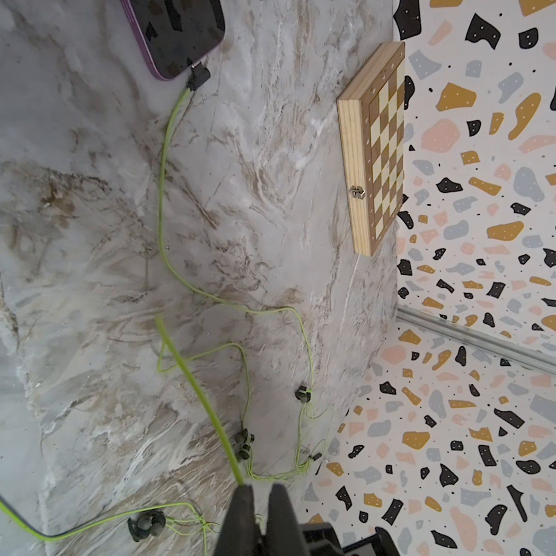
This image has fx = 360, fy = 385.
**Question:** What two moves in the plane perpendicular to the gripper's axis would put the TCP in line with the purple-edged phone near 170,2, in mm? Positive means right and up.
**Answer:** [-57, 142]

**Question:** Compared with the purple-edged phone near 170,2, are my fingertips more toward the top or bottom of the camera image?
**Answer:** bottom

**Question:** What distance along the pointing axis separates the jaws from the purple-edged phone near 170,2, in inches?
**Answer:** 8.2

